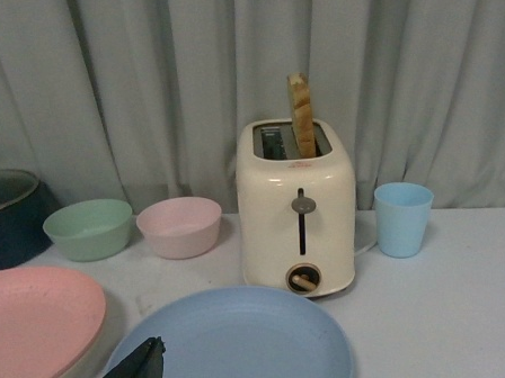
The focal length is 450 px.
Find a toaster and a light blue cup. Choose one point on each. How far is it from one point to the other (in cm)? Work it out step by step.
Toaster: at (295, 200), depth ≈ 44.8 cm
Light blue cup: at (402, 242), depth ≈ 59.2 cm
Gap across the image ≈ 14.8 cm
Depth gap = 59.2 - 44.8 = 14.4 cm
Total distance = √(gap across the image² + depth gap²) = √(14.8² + 14.4²) = 20.6 cm
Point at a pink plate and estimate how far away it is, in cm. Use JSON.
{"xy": [12, 330], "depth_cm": 48.8}
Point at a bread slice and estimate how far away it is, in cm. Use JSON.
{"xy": [298, 88], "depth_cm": 49.7}
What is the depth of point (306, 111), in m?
0.504
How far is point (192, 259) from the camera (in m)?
0.618
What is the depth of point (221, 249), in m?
0.639
